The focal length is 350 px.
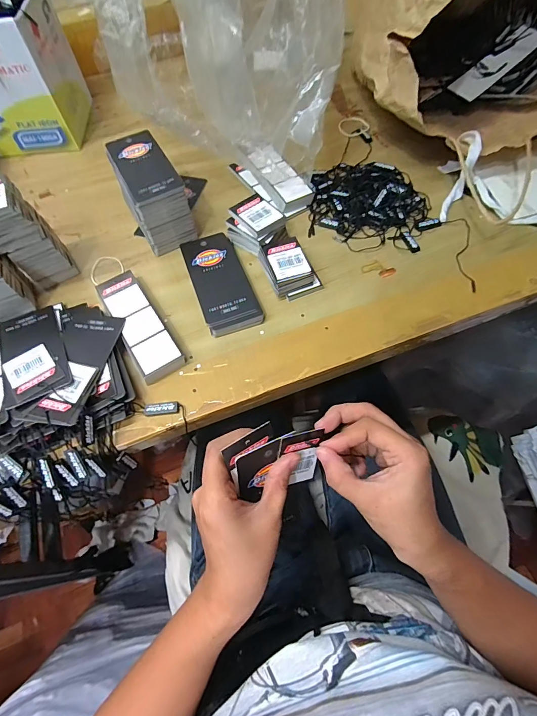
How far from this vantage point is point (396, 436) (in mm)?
242

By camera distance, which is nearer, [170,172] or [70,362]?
[70,362]

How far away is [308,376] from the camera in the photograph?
311 mm

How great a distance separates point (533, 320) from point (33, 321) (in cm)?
92.0

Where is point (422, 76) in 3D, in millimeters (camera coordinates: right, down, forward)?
(201, -366, 460)

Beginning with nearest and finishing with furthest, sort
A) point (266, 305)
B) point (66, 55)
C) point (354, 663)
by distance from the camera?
point (354, 663)
point (266, 305)
point (66, 55)

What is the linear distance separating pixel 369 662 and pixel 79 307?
1.223 feet

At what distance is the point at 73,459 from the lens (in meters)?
0.277

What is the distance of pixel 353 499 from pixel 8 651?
4.015 ft

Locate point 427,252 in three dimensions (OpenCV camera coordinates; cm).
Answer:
(16.6, -11.0, 36.9)

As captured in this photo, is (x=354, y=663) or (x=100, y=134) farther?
(x=100, y=134)

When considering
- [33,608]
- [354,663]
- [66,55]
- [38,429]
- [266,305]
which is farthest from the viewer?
[33,608]

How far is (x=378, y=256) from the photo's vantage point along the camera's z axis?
369mm

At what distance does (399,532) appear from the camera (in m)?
0.235

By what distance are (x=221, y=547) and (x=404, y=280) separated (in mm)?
292

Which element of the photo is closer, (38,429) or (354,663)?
(354,663)

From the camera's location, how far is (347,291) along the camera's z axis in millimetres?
350

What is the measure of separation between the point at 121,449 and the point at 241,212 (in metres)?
0.256

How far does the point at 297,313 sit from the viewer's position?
0.342 meters

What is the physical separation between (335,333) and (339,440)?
11.1 centimetres

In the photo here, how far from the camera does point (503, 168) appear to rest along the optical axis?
0.412m

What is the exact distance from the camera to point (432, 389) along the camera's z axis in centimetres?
95.2

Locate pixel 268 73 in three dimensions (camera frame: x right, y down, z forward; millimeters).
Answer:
(0, -335, 415)
